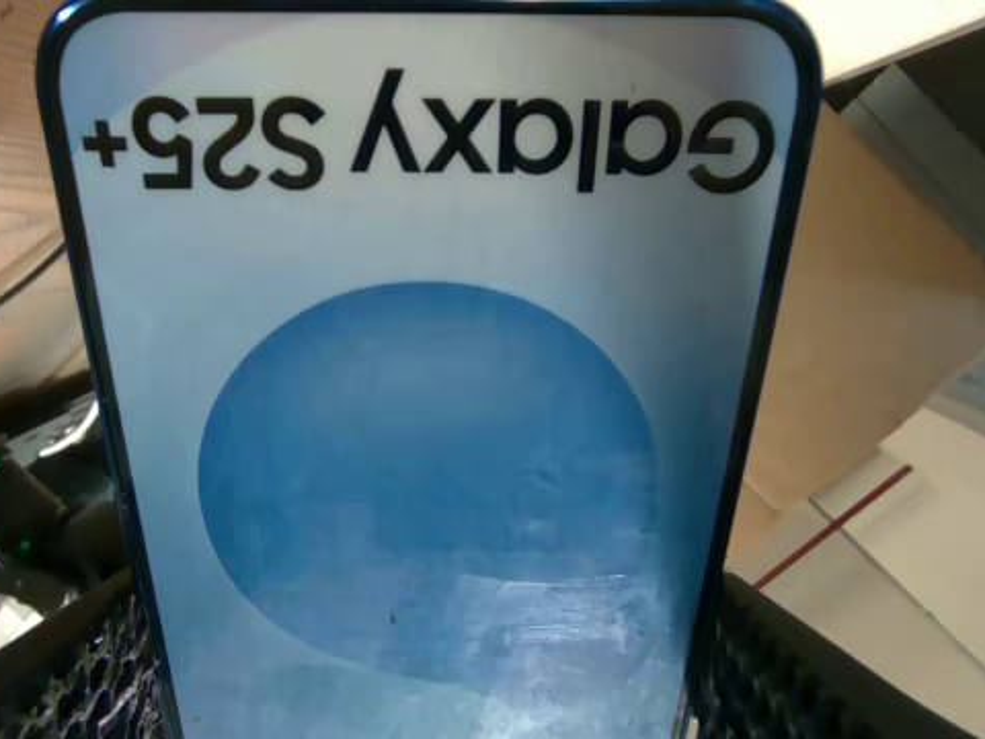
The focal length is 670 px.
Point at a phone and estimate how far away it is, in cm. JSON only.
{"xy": [427, 208], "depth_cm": 6.7}
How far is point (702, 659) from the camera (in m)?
0.089
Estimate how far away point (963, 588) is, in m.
2.297
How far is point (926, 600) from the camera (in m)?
2.405
